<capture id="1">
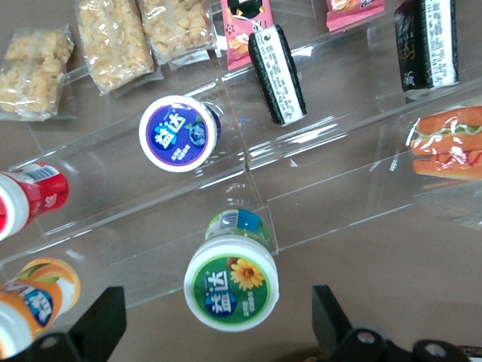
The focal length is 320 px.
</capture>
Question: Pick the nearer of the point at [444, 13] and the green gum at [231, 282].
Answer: The green gum at [231, 282]

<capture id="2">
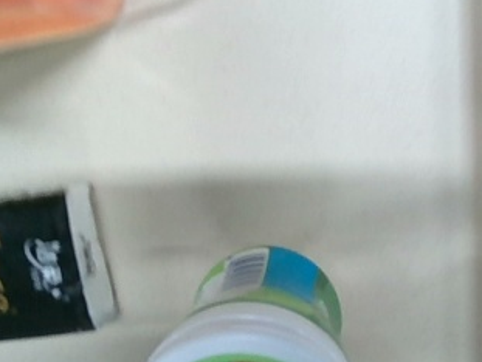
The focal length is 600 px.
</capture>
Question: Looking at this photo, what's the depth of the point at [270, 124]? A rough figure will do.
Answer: 0.23 meters

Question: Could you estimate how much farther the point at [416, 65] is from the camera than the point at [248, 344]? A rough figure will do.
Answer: 0.09 meters

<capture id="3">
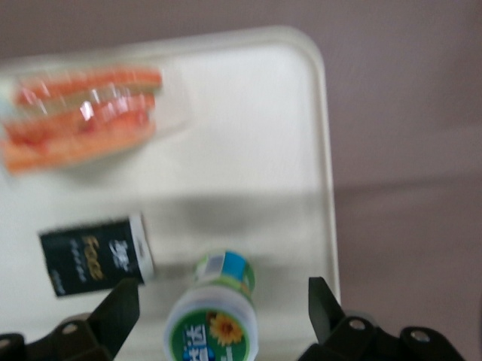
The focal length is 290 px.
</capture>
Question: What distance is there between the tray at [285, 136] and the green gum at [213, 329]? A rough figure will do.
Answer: 0.14 meters

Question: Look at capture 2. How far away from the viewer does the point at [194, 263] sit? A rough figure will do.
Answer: 0.24 meters

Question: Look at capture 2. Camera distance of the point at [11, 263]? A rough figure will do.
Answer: 0.22 meters

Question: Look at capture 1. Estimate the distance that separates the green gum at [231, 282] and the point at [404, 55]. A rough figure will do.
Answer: 0.24 meters

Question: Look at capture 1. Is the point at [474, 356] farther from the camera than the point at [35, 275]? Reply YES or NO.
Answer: YES

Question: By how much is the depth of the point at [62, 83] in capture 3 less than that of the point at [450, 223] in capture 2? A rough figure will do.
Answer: 0.08 meters

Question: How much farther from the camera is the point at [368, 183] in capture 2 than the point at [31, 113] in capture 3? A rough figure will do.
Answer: 0.09 meters

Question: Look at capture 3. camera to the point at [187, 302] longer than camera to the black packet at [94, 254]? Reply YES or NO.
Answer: NO

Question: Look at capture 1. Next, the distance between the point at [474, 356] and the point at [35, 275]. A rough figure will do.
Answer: 0.53 meters

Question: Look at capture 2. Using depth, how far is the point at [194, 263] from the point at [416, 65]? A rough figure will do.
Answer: 0.11 meters

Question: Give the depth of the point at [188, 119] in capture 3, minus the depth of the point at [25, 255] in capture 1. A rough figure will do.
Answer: -0.05 meters

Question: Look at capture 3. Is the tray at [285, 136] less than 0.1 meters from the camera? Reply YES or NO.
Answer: NO

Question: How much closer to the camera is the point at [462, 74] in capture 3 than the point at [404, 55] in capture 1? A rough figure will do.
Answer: 0.05 meters

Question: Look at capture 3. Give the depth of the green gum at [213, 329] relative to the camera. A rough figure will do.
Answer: 0.16 meters

